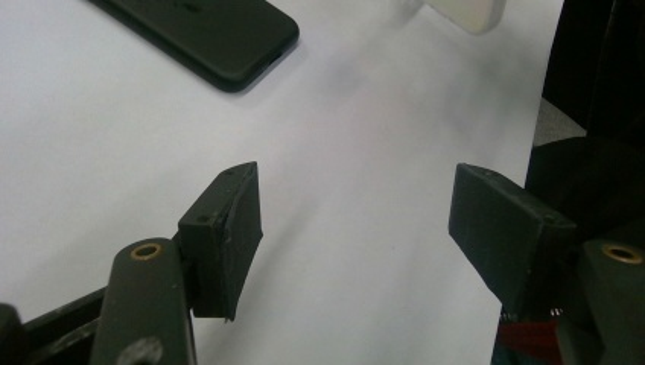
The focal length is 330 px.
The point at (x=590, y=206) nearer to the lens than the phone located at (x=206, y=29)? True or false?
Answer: false
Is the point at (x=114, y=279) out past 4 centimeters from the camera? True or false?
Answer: true
